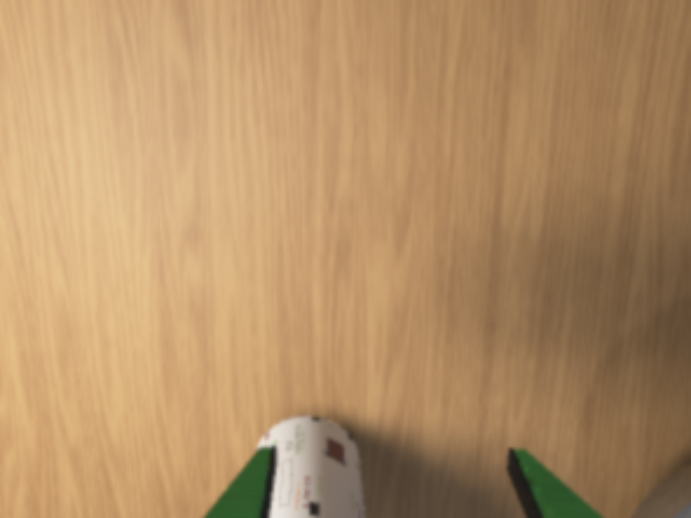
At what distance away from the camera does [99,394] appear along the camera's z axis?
290 millimetres

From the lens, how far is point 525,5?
23.4 centimetres

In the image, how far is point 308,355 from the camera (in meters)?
0.29

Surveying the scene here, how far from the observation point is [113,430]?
0.30 m

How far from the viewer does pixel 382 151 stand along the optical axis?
254 mm

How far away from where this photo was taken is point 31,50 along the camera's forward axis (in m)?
0.23

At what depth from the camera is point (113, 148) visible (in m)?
0.25

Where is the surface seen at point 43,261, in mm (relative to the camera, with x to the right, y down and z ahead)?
(-142, 0, 265)

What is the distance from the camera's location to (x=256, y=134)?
24.8 centimetres

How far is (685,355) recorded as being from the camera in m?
0.30

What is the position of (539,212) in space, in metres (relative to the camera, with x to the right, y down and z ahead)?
(0.092, -0.023, 0.267)
